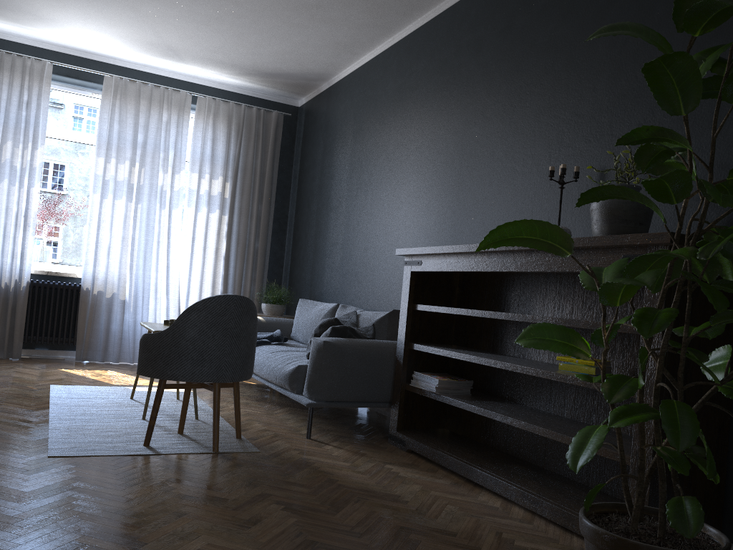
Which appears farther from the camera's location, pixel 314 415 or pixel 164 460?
pixel 314 415

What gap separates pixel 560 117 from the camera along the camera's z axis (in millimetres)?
3350

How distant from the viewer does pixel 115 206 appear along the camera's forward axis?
243 inches

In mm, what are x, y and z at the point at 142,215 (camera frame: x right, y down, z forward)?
(-2223, -695, 6307)

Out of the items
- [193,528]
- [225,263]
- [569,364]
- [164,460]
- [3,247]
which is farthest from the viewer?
[225,263]

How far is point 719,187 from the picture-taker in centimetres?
191

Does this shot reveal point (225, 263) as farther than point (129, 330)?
Yes

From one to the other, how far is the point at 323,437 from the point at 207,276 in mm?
3272

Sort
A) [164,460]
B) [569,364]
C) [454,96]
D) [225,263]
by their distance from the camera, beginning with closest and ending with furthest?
[569,364] < [164,460] < [454,96] < [225,263]

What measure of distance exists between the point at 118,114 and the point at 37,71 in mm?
768

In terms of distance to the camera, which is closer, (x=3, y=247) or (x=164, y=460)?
(x=164, y=460)

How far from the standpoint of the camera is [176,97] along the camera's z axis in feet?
21.1

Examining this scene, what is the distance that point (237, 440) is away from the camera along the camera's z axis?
3522mm

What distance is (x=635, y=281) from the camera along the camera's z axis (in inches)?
57.1

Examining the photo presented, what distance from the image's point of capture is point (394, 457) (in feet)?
11.4

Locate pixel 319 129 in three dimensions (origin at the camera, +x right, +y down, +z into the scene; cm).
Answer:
(-48, -160, 655)

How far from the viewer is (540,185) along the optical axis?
3.45 m

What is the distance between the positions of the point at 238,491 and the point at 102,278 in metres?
4.16

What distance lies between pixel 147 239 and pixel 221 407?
2539 mm

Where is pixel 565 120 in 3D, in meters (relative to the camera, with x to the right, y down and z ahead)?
(1.04, -0.86, 3.31)

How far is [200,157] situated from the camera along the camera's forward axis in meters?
6.55

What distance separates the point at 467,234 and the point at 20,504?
2.79 meters

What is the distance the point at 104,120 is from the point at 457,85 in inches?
144
